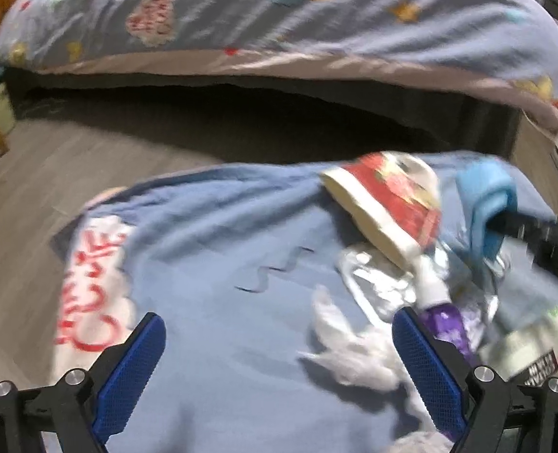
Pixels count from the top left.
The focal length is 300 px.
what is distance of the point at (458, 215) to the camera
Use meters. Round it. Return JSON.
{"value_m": 0.25}
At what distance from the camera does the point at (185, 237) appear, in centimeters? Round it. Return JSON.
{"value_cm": 21}
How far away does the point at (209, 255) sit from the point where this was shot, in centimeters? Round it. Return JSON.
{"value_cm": 21}
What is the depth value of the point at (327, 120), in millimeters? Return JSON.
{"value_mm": 750}
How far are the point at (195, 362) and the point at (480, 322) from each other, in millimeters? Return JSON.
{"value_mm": 201}
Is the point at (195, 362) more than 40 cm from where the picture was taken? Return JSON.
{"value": false}
